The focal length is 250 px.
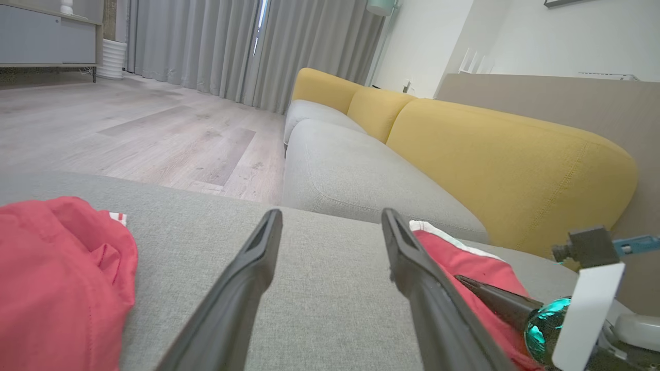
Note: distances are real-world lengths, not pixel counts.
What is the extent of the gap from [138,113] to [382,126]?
167.0 centimetres

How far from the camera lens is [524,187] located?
2.289 feet

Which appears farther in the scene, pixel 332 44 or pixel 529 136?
pixel 332 44

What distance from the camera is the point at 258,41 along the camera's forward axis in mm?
3024

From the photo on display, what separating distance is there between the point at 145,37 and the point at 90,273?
12.444 ft

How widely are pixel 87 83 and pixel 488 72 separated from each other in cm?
309.8

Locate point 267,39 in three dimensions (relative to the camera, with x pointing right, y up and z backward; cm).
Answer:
(-76.0, 191.8, -302.1)

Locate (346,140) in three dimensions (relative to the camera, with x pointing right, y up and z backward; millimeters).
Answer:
(72, 245, -1089)

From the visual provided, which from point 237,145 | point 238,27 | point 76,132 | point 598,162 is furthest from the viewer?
point 238,27

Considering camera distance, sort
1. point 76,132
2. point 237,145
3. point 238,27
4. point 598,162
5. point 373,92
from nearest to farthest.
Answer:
point 598,162 → point 76,132 → point 237,145 → point 373,92 → point 238,27

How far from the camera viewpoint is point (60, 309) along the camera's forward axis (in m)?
0.12

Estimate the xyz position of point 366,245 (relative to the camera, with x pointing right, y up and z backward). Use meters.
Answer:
(0.051, -0.067, -0.349)

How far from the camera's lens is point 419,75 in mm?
2015

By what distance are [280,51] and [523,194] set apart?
322.2 cm

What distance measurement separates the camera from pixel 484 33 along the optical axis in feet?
5.34

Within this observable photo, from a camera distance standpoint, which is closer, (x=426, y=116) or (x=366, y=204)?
(x=366, y=204)

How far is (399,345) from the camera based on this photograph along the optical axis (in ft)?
0.70

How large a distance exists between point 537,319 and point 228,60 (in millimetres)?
3633

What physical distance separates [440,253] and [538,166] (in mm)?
600

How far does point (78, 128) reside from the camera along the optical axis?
123.2 centimetres

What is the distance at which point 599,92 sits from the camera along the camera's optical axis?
81.9 cm

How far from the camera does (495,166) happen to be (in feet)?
2.64

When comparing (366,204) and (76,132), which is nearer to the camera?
(366,204)
